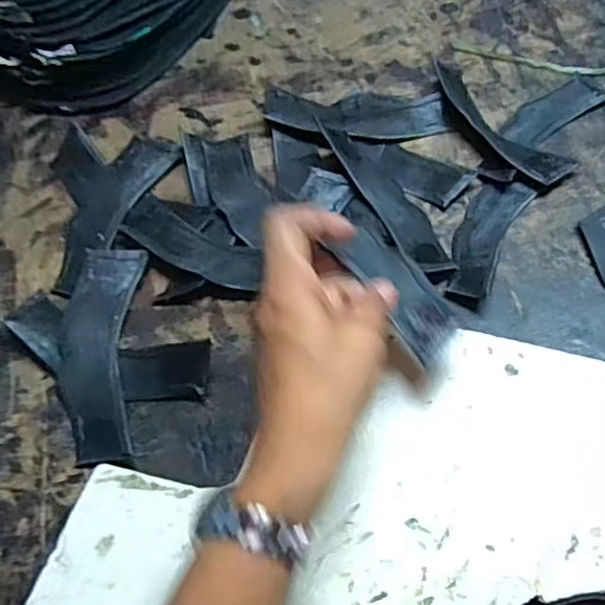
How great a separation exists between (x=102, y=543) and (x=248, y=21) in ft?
1.451

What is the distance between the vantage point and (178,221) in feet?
1.613

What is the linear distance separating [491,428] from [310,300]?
0.138 meters

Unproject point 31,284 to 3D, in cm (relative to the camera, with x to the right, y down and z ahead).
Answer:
(-17.1, -1.0, 49.5)

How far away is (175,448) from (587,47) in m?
0.459

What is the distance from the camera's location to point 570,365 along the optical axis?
0.371 meters

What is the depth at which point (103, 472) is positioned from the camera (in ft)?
1.291

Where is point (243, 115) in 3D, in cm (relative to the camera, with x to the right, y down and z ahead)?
(-3.8, -14.7, 55.0)

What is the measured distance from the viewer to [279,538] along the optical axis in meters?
0.274

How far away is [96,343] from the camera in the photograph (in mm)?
453

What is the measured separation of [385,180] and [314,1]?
22.3 cm

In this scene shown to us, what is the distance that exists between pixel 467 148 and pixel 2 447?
1.219 feet

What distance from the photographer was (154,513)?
37.3cm

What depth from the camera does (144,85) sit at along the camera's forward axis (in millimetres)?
584

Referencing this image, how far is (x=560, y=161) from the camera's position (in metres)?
0.460

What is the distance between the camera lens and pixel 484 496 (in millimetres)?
342

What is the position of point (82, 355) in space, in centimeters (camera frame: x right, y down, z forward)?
(-12.9, 3.5, 45.1)
